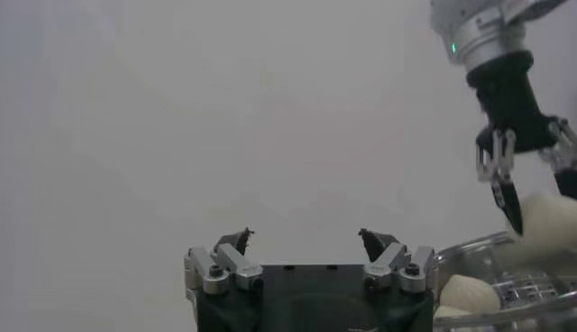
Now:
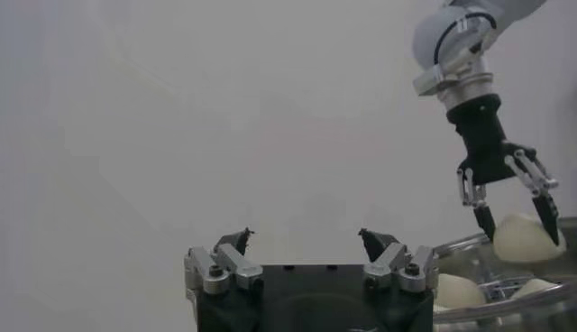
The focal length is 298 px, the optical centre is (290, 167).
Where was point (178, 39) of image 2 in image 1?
[188, 47]
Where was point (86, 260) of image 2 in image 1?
[107, 265]
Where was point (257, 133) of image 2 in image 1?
[268, 137]
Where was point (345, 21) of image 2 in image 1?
[352, 23]
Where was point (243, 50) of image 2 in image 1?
[253, 56]
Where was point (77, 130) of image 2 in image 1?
[95, 140]
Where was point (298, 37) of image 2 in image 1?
[306, 41]
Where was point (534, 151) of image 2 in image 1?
moved
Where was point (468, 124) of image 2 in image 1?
moved
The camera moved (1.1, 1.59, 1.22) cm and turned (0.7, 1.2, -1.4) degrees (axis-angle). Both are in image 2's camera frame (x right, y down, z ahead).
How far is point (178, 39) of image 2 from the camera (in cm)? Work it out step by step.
In image 1: (188, 47)
Lens distortion: small
Without the rotation = (188, 47) rotated by (-0.7, -1.2, 1.4) degrees = (184, 48)
Disparity in y = 48 − 39 = 9 px, too small to triangulate
Depth ≈ 65.9 cm
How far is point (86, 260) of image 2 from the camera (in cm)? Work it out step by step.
In image 1: (107, 265)
Lens distortion: small
Without the rotation = (107, 265) rotated by (-0.7, -1.2, 1.4) degrees = (95, 266)
Disparity in x = 95 − 86 = 9 px, too small to triangulate
Depth ≈ 56.4 cm
